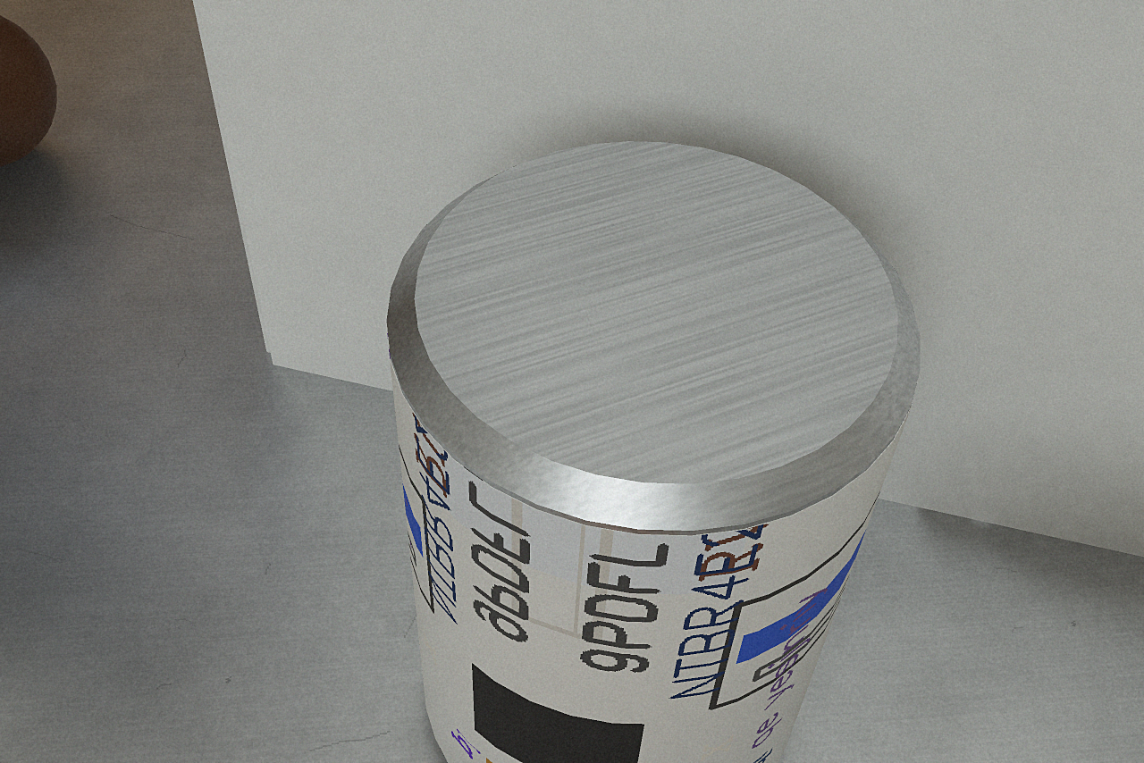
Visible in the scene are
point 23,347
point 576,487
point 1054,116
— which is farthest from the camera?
point 23,347

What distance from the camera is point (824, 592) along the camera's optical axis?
0.182 m

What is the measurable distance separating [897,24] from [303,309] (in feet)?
0.491

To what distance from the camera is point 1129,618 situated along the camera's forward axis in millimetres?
270

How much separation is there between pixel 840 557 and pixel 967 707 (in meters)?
0.097

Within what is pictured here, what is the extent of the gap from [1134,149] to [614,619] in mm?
119

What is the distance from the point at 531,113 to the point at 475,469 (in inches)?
3.85

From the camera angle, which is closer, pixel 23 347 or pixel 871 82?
pixel 871 82

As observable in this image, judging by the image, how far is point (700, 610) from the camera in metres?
0.167

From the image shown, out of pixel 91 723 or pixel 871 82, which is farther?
pixel 91 723

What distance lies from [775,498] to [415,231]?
0.132 m

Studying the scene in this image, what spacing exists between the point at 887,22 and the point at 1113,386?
3.61 inches

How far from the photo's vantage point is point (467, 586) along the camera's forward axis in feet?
0.589

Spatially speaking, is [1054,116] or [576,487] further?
[1054,116]

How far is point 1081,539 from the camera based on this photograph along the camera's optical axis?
0.924 feet

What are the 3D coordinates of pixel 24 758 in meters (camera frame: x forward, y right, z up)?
(0.240, -0.104, -0.072)

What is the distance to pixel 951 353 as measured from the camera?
25.1 cm

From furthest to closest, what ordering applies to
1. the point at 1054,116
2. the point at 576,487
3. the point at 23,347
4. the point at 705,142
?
1. the point at 23,347
2. the point at 705,142
3. the point at 1054,116
4. the point at 576,487

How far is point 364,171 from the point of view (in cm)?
25.5

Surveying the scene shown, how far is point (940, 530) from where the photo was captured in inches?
11.17

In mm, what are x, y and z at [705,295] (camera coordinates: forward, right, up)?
(173, 18, 12)

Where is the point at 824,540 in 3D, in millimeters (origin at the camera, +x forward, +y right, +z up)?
(167, 33, -21)

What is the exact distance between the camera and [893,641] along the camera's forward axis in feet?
0.867
